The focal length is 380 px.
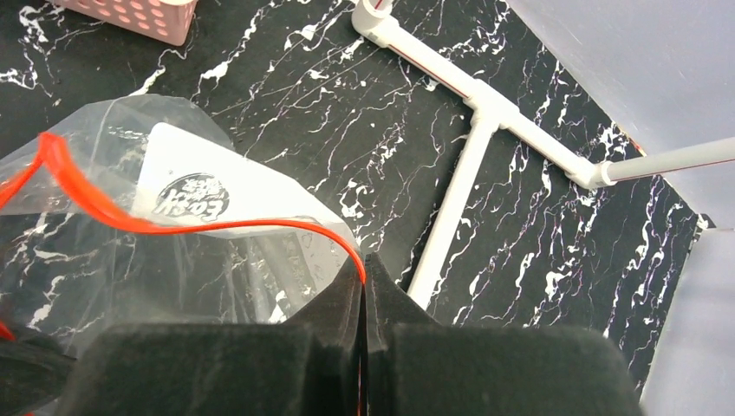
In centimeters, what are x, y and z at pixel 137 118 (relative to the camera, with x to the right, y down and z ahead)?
(-20.6, -8.3, 33.2)

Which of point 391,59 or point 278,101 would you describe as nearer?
point 278,101

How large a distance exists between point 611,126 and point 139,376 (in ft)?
2.33

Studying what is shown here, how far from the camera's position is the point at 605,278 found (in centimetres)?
55.3

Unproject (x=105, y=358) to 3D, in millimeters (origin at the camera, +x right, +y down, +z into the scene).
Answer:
(-23, 13, 32)

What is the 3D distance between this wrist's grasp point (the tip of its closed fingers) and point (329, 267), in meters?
0.24

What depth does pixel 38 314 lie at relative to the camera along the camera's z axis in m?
0.30

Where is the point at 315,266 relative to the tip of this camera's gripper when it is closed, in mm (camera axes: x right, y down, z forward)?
(-45, 37, 226)

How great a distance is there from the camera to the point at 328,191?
40.0cm

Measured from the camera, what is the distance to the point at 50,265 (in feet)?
0.99

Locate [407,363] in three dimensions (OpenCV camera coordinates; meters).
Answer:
(0.004, 0.014, 0.033)

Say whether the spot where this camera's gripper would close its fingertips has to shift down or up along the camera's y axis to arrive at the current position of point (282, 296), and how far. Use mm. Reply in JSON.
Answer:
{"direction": "down", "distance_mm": 65}

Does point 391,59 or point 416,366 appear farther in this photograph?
point 391,59

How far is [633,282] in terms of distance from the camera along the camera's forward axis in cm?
57.5

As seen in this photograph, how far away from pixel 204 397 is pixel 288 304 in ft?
1.15

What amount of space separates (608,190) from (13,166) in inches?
27.98

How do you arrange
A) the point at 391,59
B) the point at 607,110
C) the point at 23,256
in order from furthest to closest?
1. the point at 607,110
2. the point at 391,59
3. the point at 23,256

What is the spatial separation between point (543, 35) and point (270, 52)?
401mm

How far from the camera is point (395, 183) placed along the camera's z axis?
43.2 cm

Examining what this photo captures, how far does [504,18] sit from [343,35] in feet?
0.82

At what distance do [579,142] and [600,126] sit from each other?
0.06 m

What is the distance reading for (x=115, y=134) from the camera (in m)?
0.32

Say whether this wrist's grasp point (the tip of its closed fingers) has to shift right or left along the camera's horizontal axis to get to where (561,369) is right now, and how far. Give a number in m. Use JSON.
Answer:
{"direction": "right", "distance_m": 0.024}

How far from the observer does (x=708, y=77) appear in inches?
19.13

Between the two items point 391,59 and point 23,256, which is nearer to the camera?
point 23,256

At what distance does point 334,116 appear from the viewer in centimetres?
41.1

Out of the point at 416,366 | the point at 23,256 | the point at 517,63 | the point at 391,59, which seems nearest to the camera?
the point at 416,366
